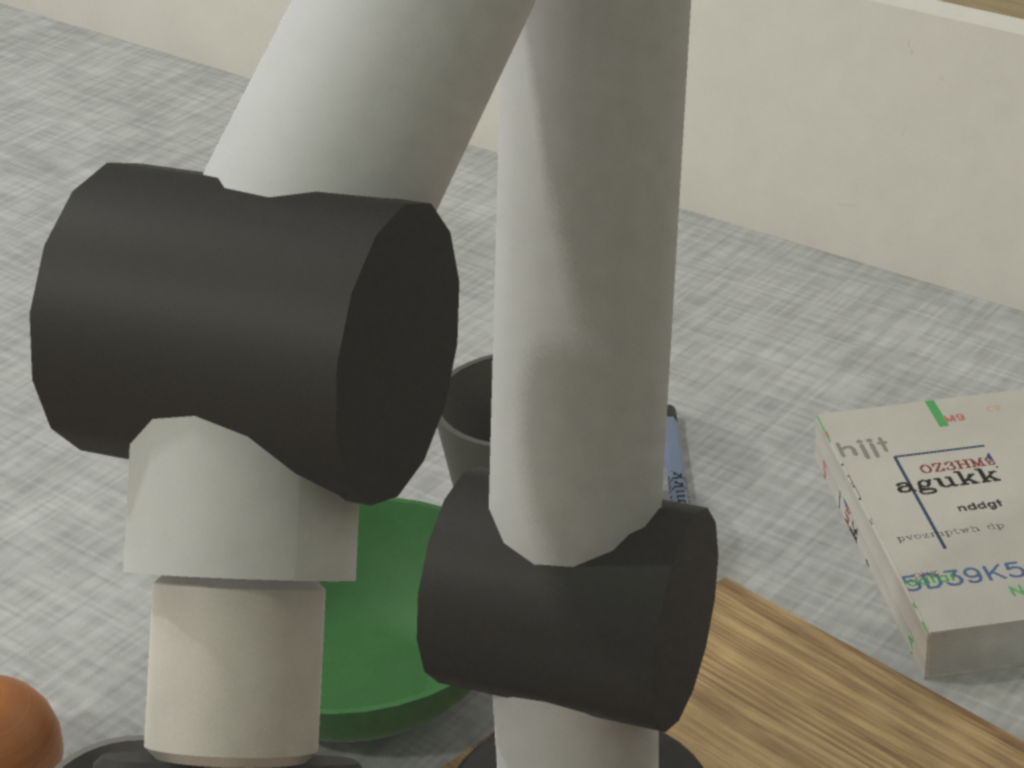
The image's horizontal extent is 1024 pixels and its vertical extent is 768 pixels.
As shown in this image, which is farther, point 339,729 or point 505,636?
point 339,729

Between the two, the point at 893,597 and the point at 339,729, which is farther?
the point at 893,597

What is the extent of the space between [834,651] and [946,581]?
62 millimetres

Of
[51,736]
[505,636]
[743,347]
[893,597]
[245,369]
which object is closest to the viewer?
[245,369]

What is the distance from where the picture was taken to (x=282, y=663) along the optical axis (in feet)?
1.896

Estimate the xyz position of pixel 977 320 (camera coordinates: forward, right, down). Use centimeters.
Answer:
(124.9, 27.5, -3.7)

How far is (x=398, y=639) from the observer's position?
3.326ft

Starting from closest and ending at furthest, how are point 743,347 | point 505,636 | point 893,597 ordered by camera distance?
point 505,636
point 893,597
point 743,347

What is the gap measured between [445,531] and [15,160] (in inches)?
31.52

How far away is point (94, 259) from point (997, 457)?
24.57 inches

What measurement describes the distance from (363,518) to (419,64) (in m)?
0.465

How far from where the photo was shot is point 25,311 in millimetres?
1308

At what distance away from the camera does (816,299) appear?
4.192 ft

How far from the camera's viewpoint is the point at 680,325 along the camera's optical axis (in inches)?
49.56

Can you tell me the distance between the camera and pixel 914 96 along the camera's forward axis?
1.235 metres

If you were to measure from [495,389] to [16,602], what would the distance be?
0.389 metres

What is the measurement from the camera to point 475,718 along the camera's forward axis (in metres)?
0.969

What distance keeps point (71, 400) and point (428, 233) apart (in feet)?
0.358

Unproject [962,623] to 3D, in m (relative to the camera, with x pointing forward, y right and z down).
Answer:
(0.967, 0.206, 0.109)

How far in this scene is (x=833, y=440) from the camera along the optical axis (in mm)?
1098

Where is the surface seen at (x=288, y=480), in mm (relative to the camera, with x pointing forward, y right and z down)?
(572, -60, 26)

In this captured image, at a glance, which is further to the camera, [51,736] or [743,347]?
[743,347]

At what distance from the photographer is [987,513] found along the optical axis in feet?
3.406
